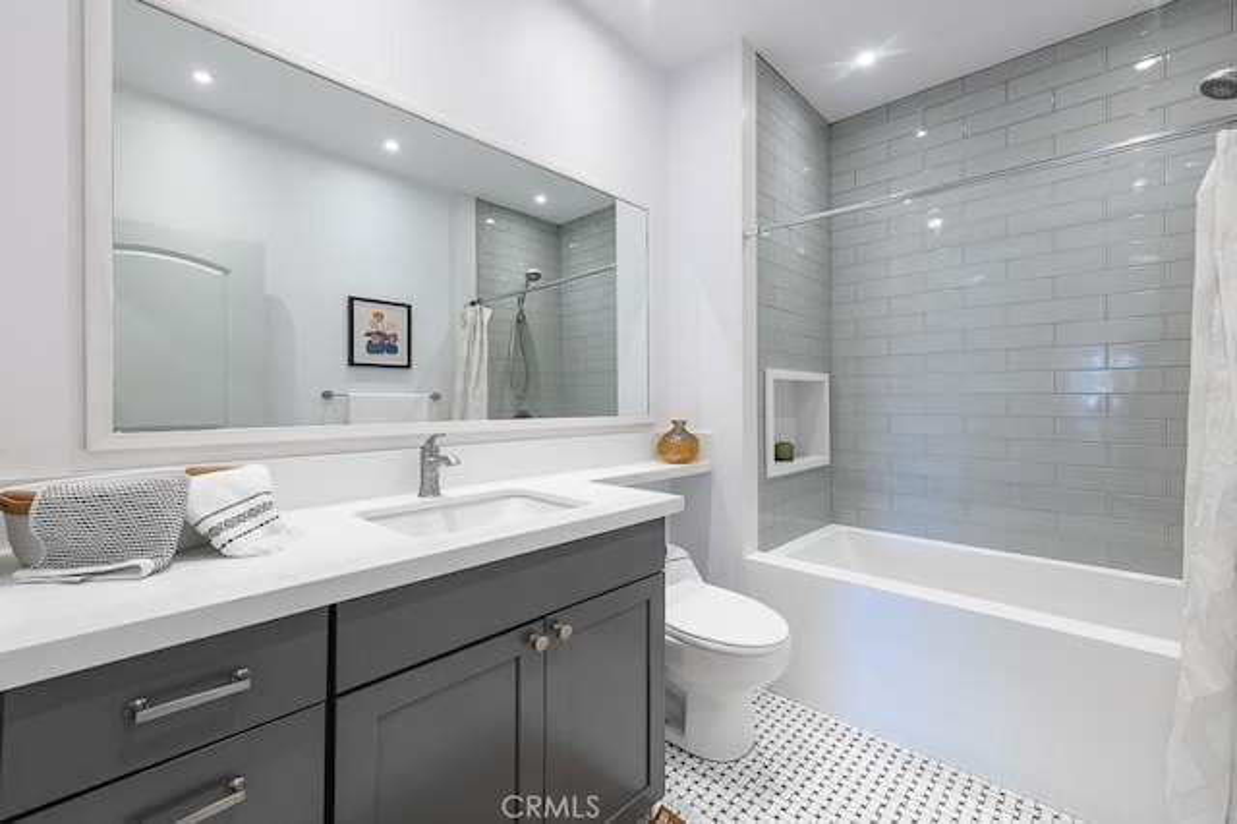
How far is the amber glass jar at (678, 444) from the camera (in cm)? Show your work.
Edges: (678, 419), (678, 464)
Real size ≈ 18.8 cm
Apparent size = 464 − 419 = 45 px
Focal length ≈ 560 px
Depth = focal length × real size ÷ apparent size = 560 × 18.8 ÷ 45 = 234.0 cm
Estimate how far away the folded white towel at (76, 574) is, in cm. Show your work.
Edges: (12, 576), (156, 567)
Real size ≈ 21.5 cm
Apparent size = √((156 − 12)² + (576 − 567)²) = 144 px
Depth = focal length × real size ÷ apparent size = 560 × 21.5 ÷ 144 = 83.6 cm
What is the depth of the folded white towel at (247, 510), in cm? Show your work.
Edges: (193, 529), (293, 529)
Real size ≈ 18.1 cm
Apparent size = 293 − 193 = 100 px
Depth = focal length × real size ÷ apparent size = 560 × 18.1 ÷ 100 = 101.4 cm
